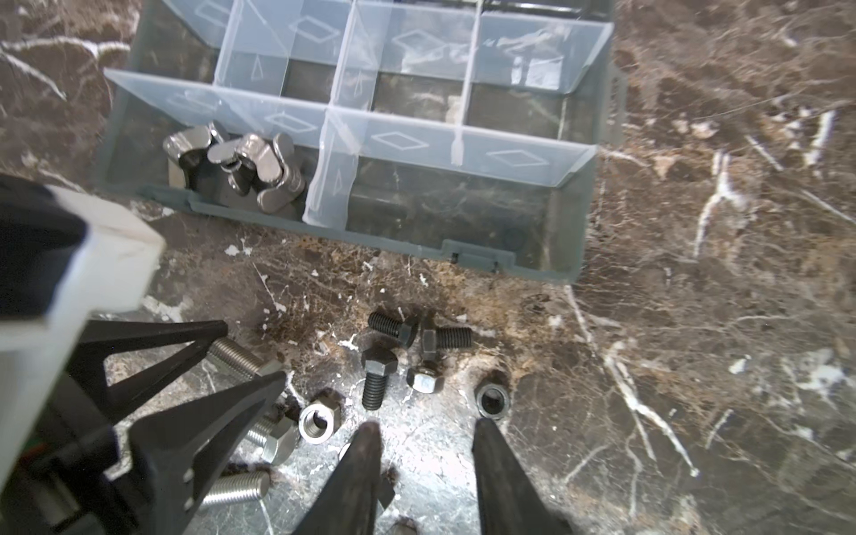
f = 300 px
the black nut at (492, 400) left/right from fingers (centimetres; positive means right): 4.2
the black nut at (492, 400) forward offset from the fingertips along the gripper's axis (centimetres): 7.6
